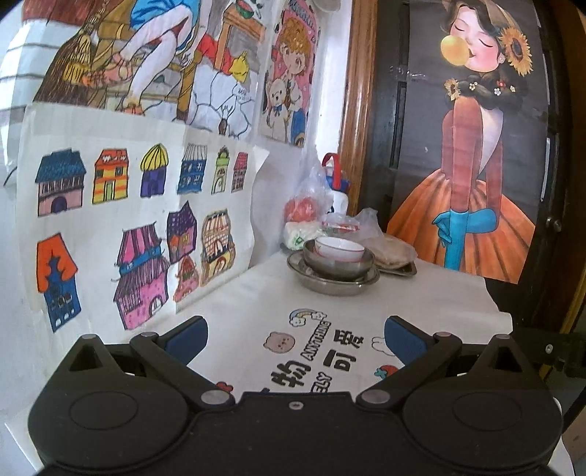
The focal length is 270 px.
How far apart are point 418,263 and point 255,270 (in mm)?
423

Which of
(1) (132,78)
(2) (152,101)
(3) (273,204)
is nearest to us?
(1) (132,78)

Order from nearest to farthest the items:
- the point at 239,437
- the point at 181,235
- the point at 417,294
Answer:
1. the point at 239,437
2. the point at 181,235
3. the point at 417,294

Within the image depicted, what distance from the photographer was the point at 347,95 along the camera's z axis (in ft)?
2.197

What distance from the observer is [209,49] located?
26.1 centimetres

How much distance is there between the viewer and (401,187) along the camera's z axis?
35.67 inches

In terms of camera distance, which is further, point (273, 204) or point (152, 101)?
point (273, 204)

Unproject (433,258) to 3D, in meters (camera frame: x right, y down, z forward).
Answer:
(0.517, 0.024, 0.934)

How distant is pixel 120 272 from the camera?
233 mm

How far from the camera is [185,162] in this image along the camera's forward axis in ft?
0.937

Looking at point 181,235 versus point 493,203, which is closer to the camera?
point 181,235

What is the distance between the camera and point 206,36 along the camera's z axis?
0.246 metres

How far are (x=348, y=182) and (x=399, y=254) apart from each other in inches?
9.62

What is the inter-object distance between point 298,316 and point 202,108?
0.989ft

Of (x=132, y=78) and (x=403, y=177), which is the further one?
(x=403, y=177)

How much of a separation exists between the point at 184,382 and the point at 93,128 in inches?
8.70

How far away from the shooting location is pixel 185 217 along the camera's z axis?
1.031 feet

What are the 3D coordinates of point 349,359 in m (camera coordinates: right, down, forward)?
(0.062, 0.122, 0.292)

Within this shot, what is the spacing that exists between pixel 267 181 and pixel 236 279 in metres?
0.201

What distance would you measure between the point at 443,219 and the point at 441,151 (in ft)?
0.808

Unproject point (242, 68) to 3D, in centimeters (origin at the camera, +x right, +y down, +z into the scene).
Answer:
(-7.9, -27.1, 33.3)

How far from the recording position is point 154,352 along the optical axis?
0.078 meters

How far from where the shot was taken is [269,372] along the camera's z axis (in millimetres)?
259
